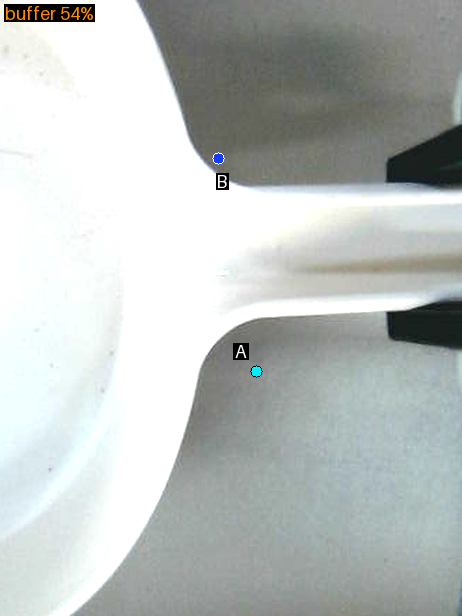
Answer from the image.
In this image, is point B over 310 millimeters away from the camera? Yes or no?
No
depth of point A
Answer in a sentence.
Its depth is about 225 millimeters.
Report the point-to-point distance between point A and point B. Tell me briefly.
Looks like 74 millimeters.
